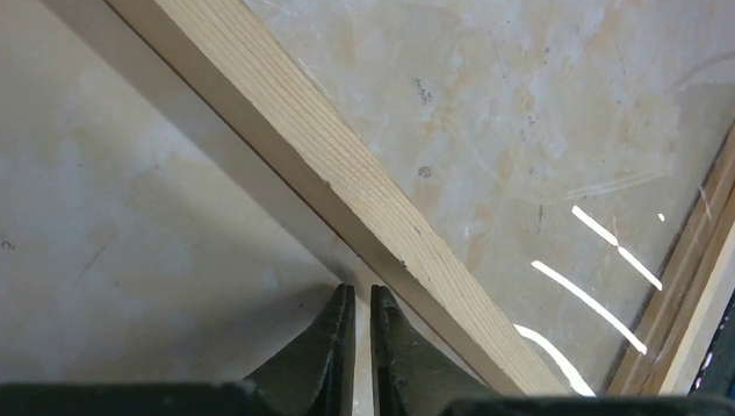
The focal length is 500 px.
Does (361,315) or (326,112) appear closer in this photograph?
(326,112)

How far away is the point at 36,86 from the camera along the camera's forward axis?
102 millimetres

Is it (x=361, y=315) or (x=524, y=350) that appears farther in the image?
(x=524, y=350)

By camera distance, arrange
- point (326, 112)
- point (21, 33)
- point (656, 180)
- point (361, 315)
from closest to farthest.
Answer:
point (21, 33) < point (326, 112) < point (361, 315) < point (656, 180)

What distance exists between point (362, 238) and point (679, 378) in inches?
11.54

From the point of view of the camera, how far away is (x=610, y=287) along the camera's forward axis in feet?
0.82

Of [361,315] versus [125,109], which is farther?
[361,315]

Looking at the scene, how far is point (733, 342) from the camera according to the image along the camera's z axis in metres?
0.37

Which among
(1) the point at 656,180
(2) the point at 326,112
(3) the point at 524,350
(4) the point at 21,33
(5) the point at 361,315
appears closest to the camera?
(4) the point at 21,33

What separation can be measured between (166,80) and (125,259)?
4.2 centimetres

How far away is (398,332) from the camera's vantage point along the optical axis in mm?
103

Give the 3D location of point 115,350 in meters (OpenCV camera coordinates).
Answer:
(-0.059, 0.033, 0.115)

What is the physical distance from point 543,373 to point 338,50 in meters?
0.15

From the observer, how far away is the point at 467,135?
0.18 metres

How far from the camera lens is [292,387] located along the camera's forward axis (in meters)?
0.08

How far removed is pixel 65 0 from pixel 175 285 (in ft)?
0.22

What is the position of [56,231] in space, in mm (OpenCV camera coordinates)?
(-67, 5, 106)

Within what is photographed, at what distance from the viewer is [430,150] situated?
6.62 inches

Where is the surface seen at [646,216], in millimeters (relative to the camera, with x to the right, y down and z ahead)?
(148, 5, 266)

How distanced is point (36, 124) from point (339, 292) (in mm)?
81

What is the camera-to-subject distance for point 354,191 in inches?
5.12

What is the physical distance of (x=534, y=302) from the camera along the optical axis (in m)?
0.21

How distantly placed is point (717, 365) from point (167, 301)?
39.7 centimetres
